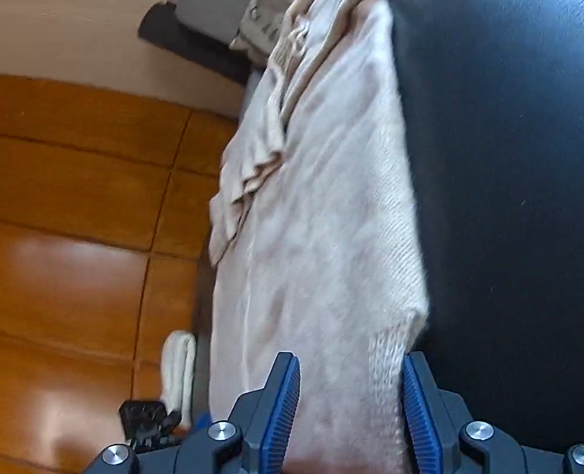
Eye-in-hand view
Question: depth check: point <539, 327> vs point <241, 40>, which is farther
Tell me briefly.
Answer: point <241, 40>

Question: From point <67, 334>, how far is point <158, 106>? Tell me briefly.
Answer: I get 1024 mm.

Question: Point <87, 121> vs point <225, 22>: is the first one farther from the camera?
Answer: yes

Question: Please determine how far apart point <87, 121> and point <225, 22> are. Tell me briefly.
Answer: I'd say 763 mm.

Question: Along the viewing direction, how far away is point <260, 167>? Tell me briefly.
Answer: Maybe 360 mm.

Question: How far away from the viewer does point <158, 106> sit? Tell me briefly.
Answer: Maybe 1490 mm.

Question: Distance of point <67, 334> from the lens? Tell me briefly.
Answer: Point <67, 334> sits about 949 mm away.

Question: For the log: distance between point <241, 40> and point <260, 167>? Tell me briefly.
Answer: Looks like 761 mm.

